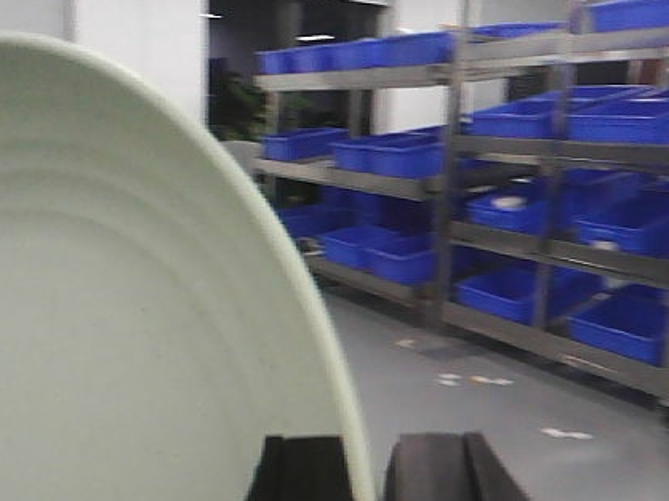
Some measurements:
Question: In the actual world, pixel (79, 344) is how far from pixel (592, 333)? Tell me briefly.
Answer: 9.4 feet or so.

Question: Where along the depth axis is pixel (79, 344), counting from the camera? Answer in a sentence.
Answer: It's about 0.6 feet away.

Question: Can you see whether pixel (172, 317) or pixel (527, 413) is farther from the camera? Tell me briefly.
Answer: Pixel (527, 413), I'd say.

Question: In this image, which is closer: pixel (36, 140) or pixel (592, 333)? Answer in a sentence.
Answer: I'd say pixel (36, 140).

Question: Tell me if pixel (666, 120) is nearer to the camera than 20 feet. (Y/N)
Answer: Y

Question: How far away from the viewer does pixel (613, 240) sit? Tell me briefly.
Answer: Depth: 9.1 feet.

